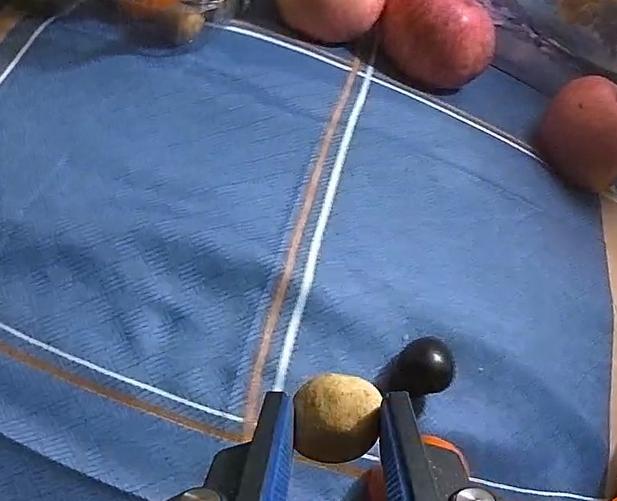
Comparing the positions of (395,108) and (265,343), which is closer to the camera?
(265,343)

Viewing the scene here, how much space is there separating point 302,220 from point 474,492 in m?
0.172

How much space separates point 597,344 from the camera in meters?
0.249

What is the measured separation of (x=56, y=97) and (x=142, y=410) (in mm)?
167

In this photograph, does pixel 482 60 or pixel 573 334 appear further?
pixel 482 60

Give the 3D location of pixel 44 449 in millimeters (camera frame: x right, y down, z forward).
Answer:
(-100, 73, 157)

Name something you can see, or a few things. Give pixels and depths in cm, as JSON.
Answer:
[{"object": "small round brown fruit", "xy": [336, 416], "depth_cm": 11.4}]

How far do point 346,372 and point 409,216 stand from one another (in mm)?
91

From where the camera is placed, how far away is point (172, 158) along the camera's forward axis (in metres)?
0.232

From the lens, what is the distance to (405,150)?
0.899 feet

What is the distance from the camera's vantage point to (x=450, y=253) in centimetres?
25.0

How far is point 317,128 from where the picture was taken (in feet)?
0.868

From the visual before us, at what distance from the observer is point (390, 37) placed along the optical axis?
0.966 feet

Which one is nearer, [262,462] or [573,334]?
[262,462]

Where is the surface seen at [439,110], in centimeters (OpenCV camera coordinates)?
(8.2, -9.0, 30.1)

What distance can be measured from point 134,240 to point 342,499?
13.9 cm

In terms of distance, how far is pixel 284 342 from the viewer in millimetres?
206

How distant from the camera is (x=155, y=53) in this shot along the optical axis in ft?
0.850
